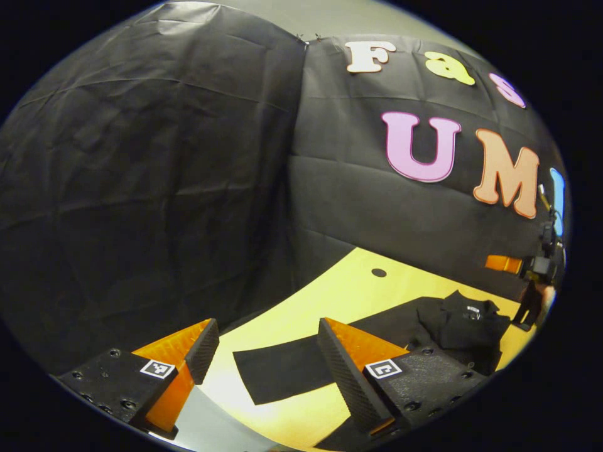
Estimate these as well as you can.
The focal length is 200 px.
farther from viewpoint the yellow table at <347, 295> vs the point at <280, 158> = point at <280, 158>
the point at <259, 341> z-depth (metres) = 0.302
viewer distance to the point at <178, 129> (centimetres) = 40.5
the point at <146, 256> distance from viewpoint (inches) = 16.1
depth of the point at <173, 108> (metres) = 0.362
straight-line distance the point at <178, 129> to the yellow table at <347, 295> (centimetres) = 66.9
